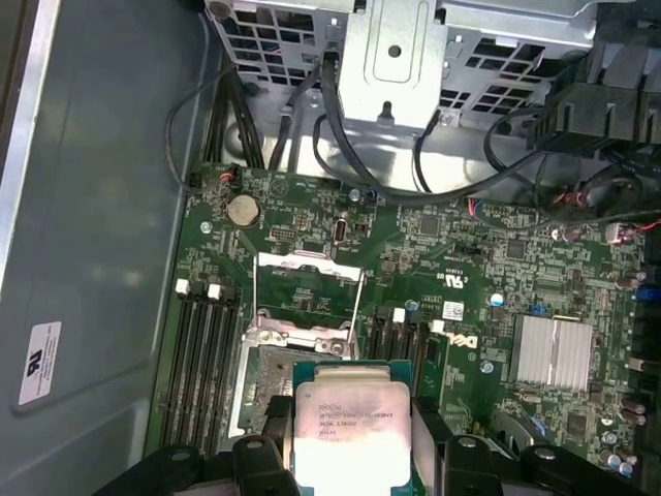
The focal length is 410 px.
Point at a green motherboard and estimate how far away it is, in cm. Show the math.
Pixel: (462, 279)
Opposite edges: (168, 308), (628, 329)
Size in the image = sqrt((628 - 168)**2 + (329 - 308)**2) = 460 px
Real size ~ 29.9 cm
Depth = focal length * real size / size in the image = 410 * 29.9 / 460 = 26.6 cm
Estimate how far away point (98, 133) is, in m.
0.166
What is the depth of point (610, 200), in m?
0.270
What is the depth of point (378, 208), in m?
0.272
